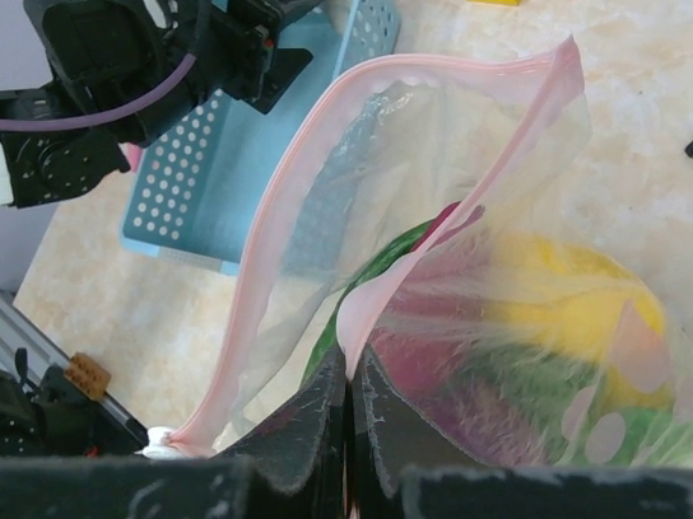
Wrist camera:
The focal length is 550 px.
<question>Which has the larger distance to the camera, pixel [413, 45] or pixel [556, 402]? Answer in JSON.</question>
<answer>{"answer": "pixel [413, 45]"}</answer>
<question>Which has the larger depth value, pixel [619, 512] or pixel [623, 206]? Answer in JSON.</question>
<answer>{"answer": "pixel [623, 206]"}</answer>
<question>Which object has the greater depth, pixel [403, 73] or pixel [14, 219]? Answer in JSON.</question>
<answer>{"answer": "pixel [14, 219]"}</answer>
